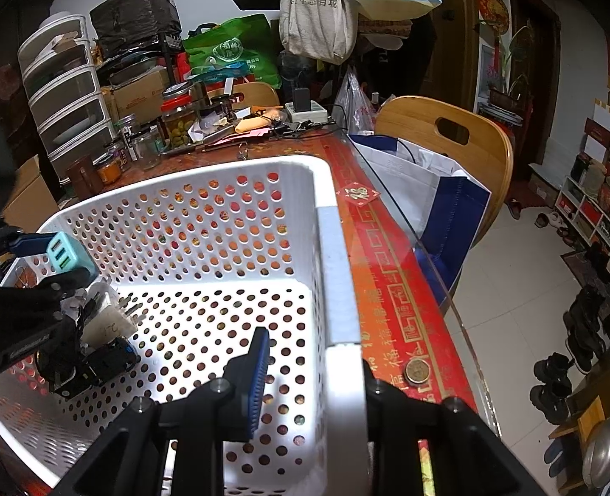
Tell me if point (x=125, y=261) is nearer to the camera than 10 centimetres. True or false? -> False
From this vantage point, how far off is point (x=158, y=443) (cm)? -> Maybe 5.4 centimetres.
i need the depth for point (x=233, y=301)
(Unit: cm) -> It's about 23.3 centimetres away.
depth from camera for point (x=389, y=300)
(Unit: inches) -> Point (x=389, y=300) sits about 9.3 inches away.
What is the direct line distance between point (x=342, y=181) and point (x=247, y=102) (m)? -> Around 0.795 metres, point to point.
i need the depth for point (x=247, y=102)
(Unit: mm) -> Approximately 952 millimetres.
